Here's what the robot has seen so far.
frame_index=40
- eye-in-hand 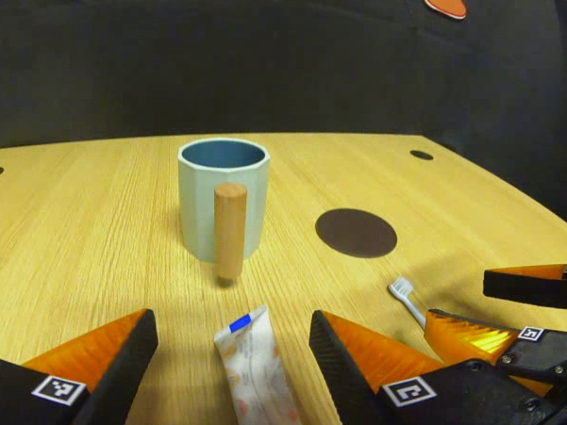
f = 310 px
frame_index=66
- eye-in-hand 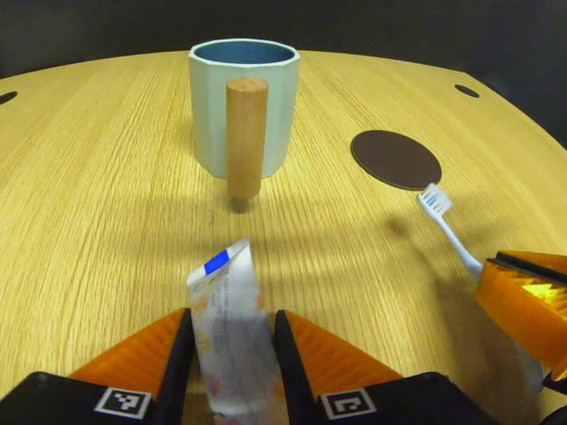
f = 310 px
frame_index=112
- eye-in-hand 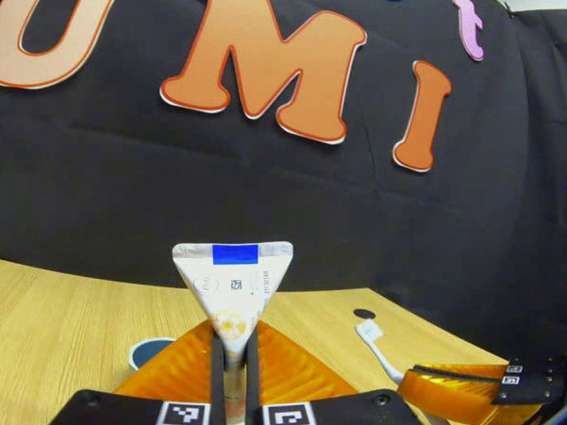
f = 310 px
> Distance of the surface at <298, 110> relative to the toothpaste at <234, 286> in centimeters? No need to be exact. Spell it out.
fifty centimetres
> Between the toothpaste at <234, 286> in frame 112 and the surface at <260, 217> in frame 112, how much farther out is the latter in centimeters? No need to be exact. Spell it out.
forty-seven centimetres
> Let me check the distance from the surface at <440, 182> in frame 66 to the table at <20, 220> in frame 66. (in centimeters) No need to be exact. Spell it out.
forty-three centimetres
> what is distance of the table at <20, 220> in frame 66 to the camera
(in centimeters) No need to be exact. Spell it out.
twenty centimetres
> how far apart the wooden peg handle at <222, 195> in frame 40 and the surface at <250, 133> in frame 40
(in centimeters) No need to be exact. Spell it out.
forty-three centimetres
